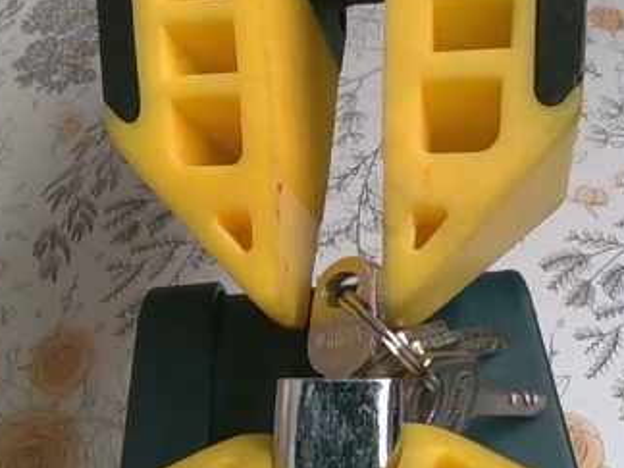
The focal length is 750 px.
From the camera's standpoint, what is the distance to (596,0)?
416 mm

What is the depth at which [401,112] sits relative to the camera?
98 mm

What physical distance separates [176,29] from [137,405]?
0.063 metres

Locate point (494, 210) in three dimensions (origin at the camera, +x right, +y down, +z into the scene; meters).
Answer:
(0.023, -0.003, 0.097)

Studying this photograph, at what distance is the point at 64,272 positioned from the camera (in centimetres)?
34.2

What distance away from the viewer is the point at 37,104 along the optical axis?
414mm

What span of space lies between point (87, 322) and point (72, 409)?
3.9 centimetres

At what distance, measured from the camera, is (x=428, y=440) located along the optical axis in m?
0.088

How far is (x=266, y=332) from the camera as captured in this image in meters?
0.133

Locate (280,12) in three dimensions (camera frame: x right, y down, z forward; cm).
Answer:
(-0.5, -3.3, 11.1)

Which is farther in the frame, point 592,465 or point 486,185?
point 592,465

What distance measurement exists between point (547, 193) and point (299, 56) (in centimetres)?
4.5

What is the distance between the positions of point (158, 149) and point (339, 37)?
0.203ft

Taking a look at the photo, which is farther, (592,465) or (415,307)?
(592,465)

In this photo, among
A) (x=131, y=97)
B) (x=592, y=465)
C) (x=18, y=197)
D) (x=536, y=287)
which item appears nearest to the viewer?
(x=131, y=97)

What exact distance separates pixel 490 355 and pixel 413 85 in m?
0.051

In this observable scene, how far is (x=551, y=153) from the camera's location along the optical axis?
9.6 centimetres

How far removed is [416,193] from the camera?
0.099 metres

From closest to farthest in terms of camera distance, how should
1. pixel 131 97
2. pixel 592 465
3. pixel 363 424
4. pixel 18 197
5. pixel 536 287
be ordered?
pixel 363 424 → pixel 131 97 → pixel 592 465 → pixel 536 287 → pixel 18 197

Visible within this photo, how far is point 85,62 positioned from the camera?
432 mm

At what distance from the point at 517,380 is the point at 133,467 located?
6.3cm

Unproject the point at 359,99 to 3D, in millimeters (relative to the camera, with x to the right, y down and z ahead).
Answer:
(25, -70, 388)
